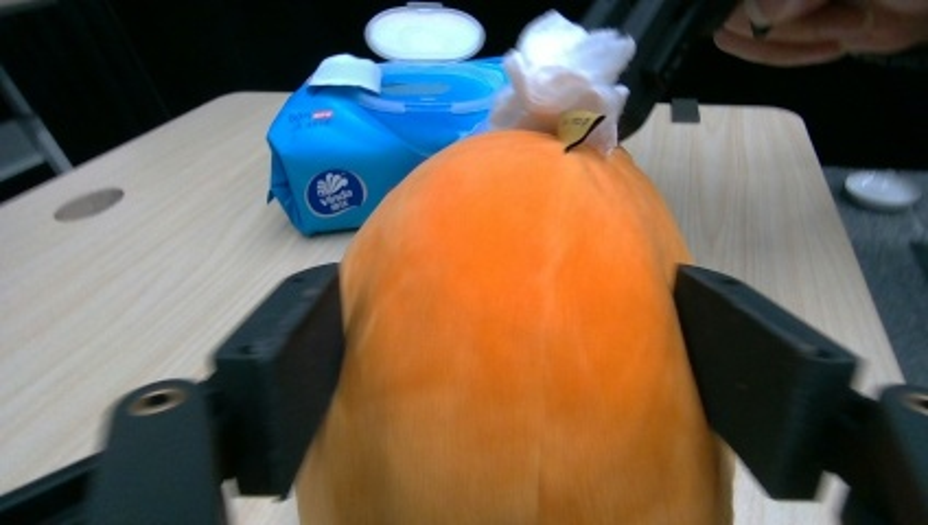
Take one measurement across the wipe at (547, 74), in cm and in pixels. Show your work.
Real span ≈ 3.3 cm
Opposite edges: (503, 65), (628, 92)
Span in pixels = sqrt((628 - 503)^2 + (92 - 65)^2) = 128 px
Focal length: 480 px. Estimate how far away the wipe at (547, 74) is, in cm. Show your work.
Distance = focal length * real span / span in pixels = 480 * 3.3 / 128 = 12.4 cm
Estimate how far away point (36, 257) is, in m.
0.320
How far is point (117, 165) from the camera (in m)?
0.434
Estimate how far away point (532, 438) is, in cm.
7.2
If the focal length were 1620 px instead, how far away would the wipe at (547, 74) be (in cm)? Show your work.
Distance = focal length * real span / span in pixels = 1620 * 3.3 / 128 = 41.8 cm
